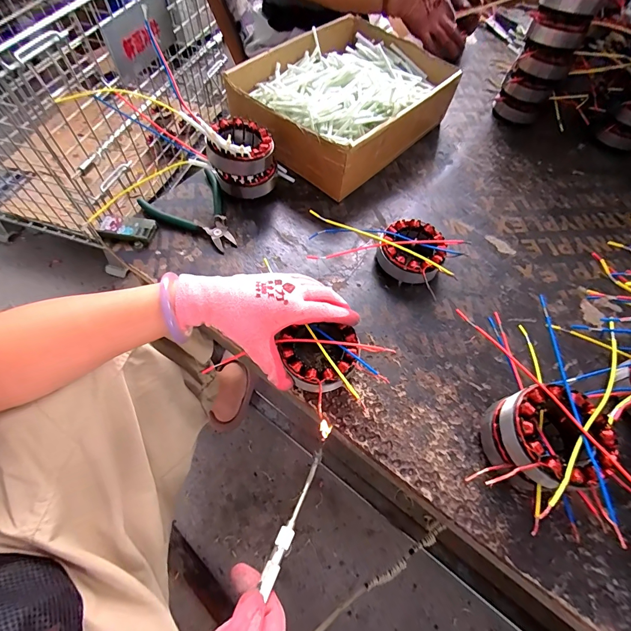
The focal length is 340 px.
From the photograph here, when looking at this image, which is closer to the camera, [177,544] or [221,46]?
[177,544]

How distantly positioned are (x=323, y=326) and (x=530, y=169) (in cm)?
49.9

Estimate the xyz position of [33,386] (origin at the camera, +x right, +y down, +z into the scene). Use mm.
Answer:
(-252, 63, 306)

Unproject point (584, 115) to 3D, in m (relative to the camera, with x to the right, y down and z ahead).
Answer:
(0.503, -0.373, 0.640)

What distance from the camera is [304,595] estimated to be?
724 millimetres

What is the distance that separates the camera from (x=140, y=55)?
2.831ft

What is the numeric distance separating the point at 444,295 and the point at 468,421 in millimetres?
160

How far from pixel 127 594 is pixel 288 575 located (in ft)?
1.69

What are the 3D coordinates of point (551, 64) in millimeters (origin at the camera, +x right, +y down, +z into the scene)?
(387, -411, 562)

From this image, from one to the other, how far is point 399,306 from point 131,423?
34.3 centimetres

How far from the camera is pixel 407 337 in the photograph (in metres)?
0.42

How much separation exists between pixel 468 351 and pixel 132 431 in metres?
0.40

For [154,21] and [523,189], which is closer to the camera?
[523,189]

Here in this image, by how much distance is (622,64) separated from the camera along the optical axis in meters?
0.57

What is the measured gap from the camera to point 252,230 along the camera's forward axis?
0.48 m

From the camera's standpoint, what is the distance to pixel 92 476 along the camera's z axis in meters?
0.35

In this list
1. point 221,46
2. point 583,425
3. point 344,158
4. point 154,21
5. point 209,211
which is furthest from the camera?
point 221,46

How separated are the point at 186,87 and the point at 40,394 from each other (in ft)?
3.86

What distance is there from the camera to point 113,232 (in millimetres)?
451

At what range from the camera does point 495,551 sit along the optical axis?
0.31 m

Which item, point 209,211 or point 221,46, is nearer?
point 209,211

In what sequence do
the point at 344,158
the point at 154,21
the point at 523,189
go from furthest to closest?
the point at 154,21
the point at 523,189
the point at 344,158

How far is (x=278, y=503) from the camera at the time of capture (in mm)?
810
